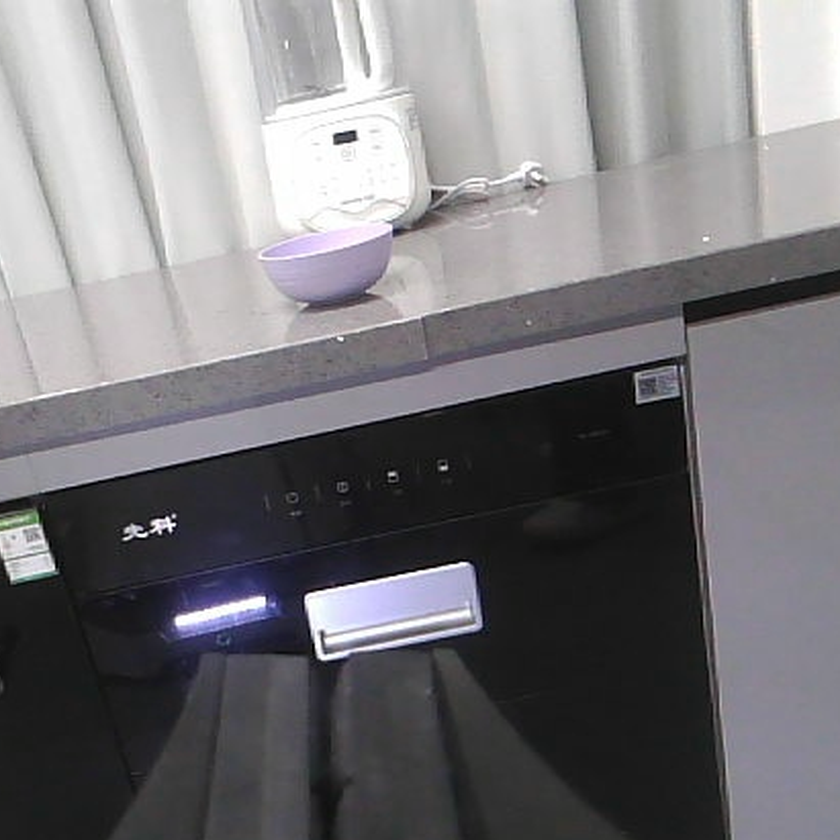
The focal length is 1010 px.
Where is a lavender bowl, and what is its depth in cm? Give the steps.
Pixel: (319, 266)
Edge pixels: (269, 277), (390, 255)
Size in pixels = √((390 - 269)² + (277 - 255)²) = 123 px
Physical size ≈ 11.7 cm
Distance = focal length × physical size / size in pixels = 1010 × 11.7 / 123 = 96.1 cm
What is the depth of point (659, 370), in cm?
90.3
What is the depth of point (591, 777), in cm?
105.0
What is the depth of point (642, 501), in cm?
94.5
